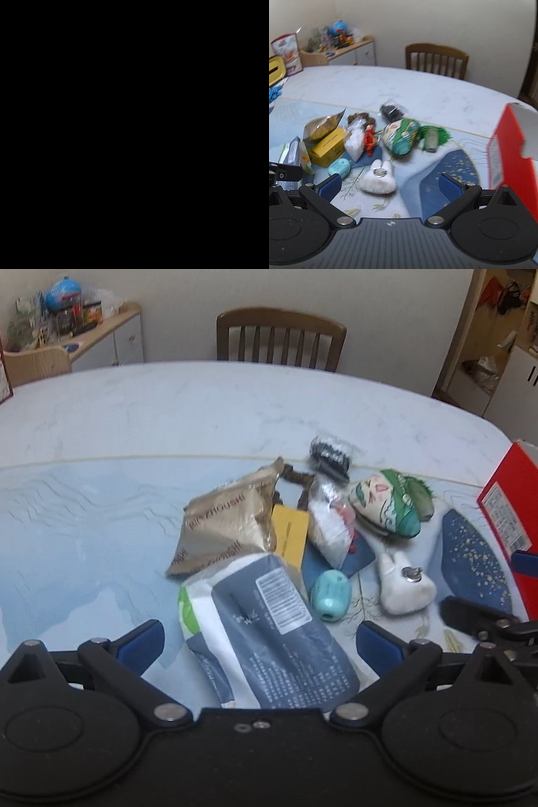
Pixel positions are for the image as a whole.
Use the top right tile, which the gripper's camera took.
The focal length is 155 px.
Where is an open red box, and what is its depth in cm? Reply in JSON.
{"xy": [514, 157], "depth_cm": 15.6}
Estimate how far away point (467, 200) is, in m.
0.069
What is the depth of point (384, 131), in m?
0.276
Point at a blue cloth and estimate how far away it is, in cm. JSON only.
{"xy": [271, 94], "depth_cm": 45.3}
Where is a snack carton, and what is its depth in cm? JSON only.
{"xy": [286, 53], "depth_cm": 56.8}
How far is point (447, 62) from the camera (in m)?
0.968
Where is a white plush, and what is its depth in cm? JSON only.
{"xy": [378, 179], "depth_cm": 20.5}
